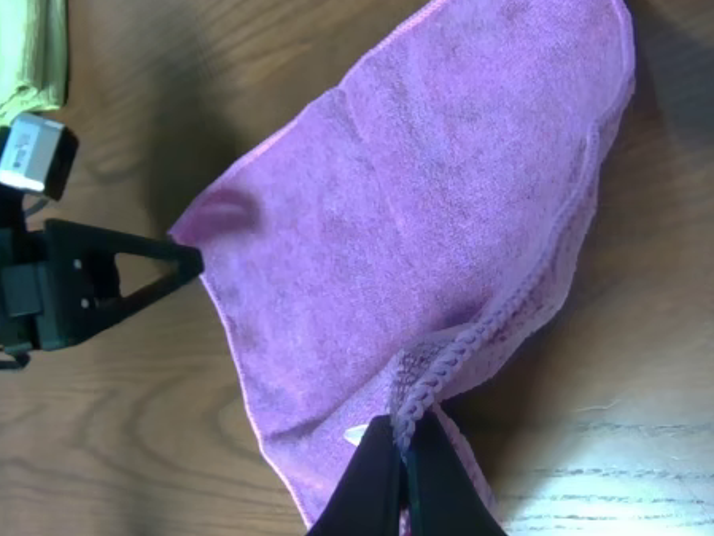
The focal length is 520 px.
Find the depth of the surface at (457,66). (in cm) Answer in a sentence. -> Along the camera's viewing axis, the surface at (457,66) is 25.1 centimetres out.
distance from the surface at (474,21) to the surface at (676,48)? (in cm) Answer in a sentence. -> The straight-line distance between the surface at (474,21) and the surface at (676,48) is 9.2 centimetres.
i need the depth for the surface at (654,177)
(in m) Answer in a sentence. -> The camera sees the surface at (654,177) at a depth of 0.202 metres.
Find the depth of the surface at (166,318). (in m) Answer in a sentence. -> The range from the camera to the surface at (166,318) is 0.418 metres.
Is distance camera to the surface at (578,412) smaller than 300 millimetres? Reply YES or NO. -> YES
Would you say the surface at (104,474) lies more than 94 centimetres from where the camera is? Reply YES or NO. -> NO
